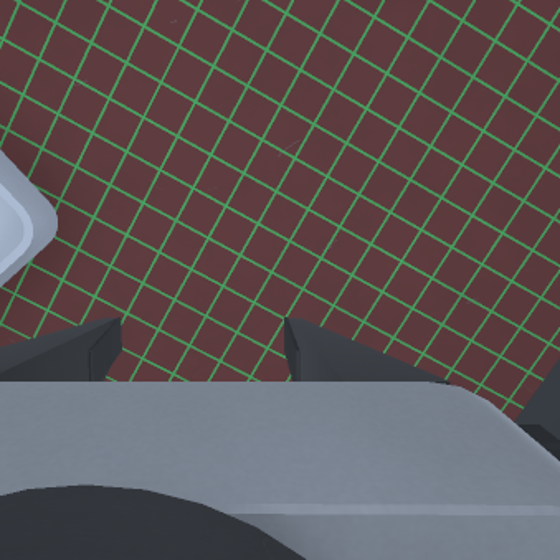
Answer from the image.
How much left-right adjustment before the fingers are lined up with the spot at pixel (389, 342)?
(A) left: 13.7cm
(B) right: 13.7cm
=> B
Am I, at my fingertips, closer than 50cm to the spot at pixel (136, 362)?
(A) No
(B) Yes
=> B
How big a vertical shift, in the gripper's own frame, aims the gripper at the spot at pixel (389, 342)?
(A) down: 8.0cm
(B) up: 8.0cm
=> A
